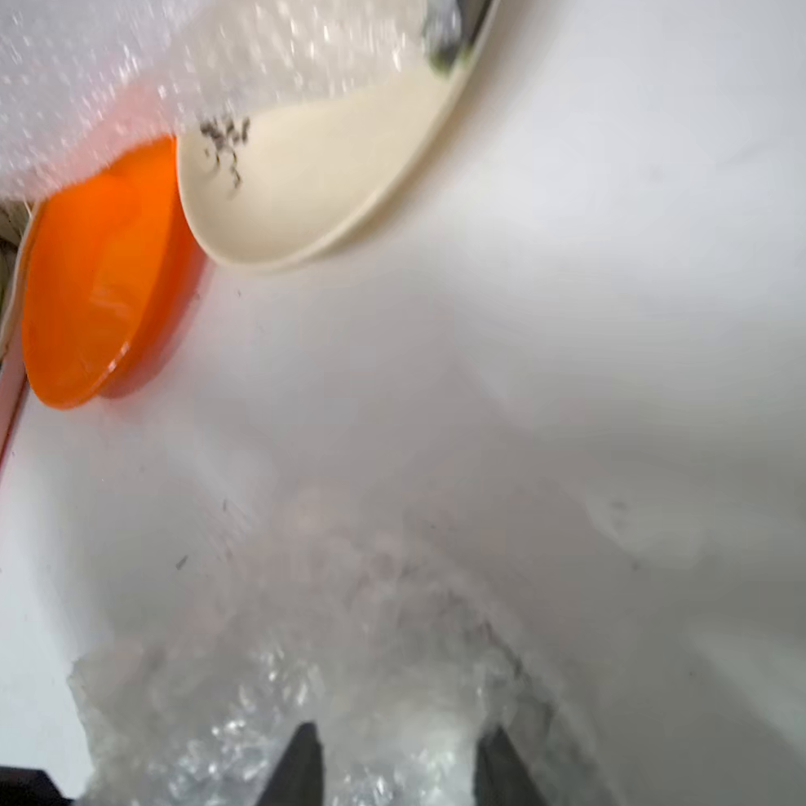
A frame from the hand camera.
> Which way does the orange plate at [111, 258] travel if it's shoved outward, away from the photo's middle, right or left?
left
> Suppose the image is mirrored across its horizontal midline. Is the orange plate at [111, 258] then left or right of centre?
left
